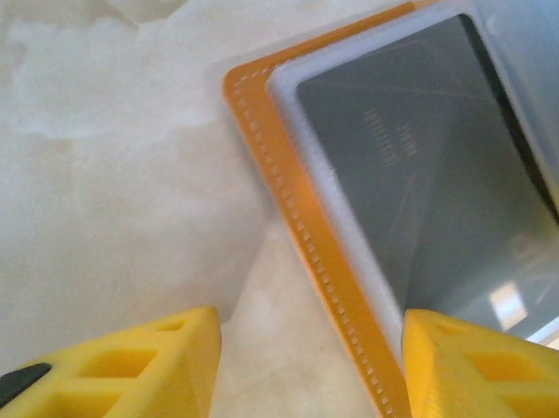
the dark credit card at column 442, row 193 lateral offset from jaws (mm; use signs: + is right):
+34
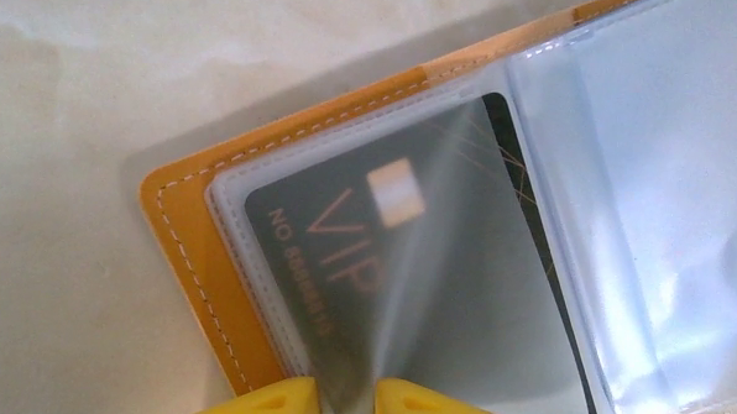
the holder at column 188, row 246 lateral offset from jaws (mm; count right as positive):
-28
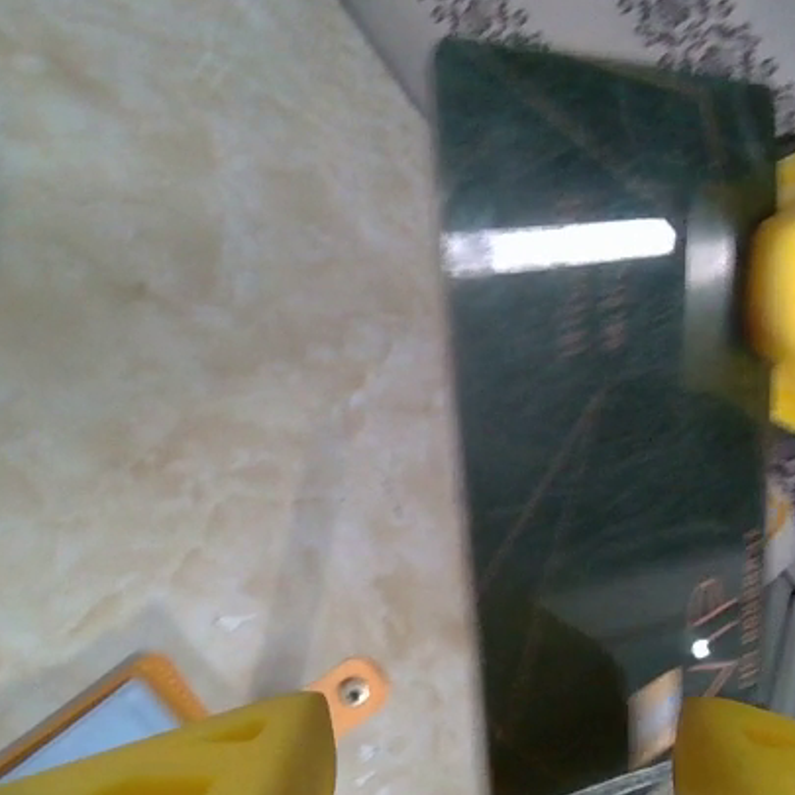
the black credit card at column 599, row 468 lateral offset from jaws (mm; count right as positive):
+11
